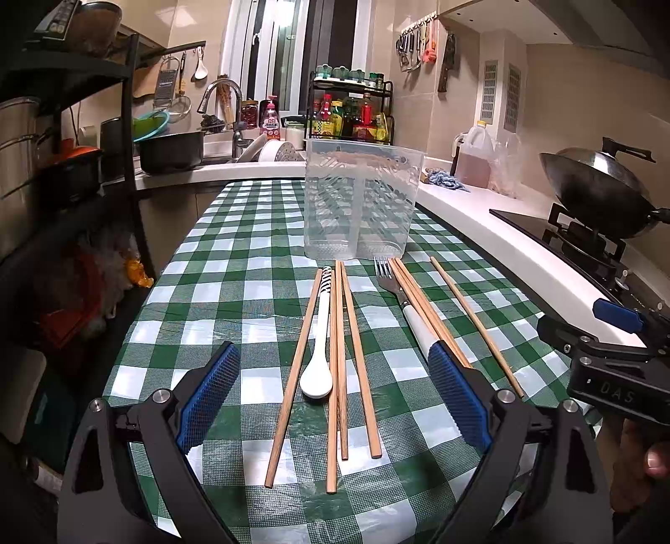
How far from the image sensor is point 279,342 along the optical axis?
0.694ft

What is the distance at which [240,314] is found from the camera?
0.773 feet

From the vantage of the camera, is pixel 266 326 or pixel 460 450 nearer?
pixel 460 450

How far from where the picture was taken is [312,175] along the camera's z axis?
287mm

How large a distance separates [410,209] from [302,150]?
3.257ft

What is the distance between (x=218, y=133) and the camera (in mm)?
956

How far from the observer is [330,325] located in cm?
23.5

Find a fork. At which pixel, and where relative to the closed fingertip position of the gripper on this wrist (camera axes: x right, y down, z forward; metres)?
(404, 301), offset (0.072, -0.004, 0.132)

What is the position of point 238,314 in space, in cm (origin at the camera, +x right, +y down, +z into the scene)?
(-9.4, 4.1, 23.5)

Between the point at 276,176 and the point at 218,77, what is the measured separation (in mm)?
826

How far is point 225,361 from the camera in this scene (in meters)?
0.097

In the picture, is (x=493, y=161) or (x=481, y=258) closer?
(x=481, y=258)

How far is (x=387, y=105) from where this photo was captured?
110.7cm

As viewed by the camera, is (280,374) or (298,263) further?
(298,263)

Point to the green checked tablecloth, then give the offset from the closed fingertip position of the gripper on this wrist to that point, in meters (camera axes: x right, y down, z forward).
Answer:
[235, 293], offset (-0.107, -0.012, 0.130)

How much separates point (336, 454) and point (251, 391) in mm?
76

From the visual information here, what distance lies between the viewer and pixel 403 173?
299mm

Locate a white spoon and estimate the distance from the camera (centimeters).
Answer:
[319,347], 20.4 centimeters

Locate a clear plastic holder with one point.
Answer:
[360,201]

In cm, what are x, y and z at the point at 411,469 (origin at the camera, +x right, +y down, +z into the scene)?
(4.7, 12.2, 12.0)

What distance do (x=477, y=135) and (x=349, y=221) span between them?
0.757 meters
